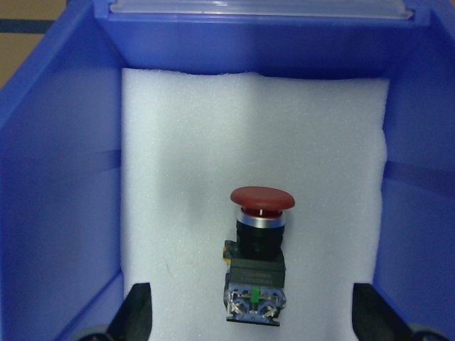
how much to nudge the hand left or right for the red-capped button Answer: 0.4 centimeters right.
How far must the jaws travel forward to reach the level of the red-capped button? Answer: 3.0 centimeters.
